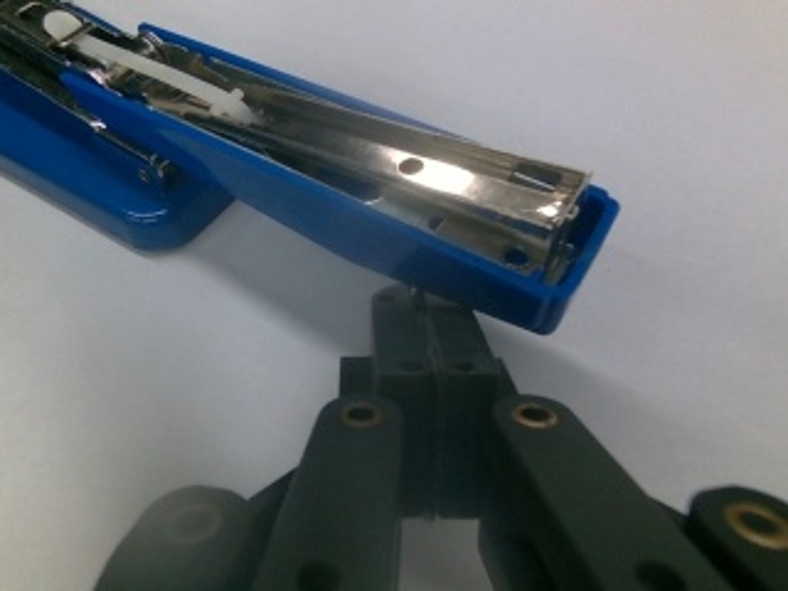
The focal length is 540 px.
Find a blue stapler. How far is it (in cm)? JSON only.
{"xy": [139, 124], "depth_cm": 11.2}
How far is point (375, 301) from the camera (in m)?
0.105
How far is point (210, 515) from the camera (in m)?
0.055
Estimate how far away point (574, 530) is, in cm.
4.9
